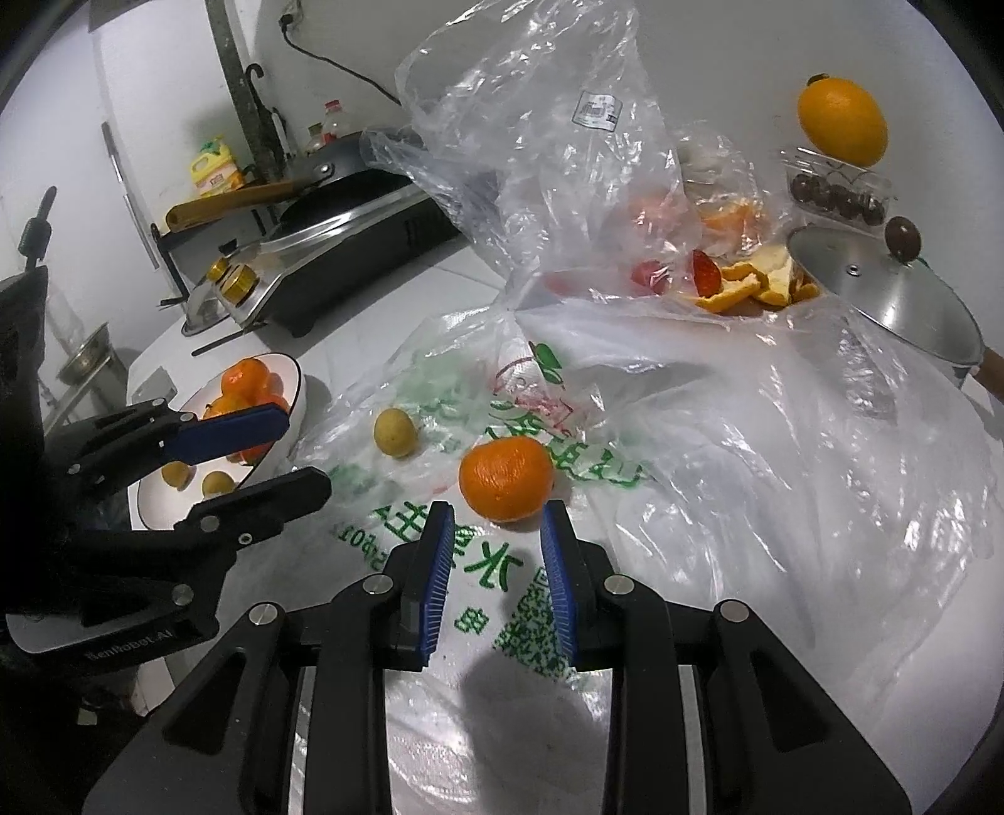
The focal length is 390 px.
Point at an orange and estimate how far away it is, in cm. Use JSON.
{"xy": [507, 476], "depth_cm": 15.3}
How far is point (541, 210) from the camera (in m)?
0.25
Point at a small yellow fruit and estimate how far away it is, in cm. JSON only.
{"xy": [395, 434], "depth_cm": 20.5}
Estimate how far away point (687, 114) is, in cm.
33.6
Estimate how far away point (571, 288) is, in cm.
16.3
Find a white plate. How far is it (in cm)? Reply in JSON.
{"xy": [172, 508], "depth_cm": 21.6}
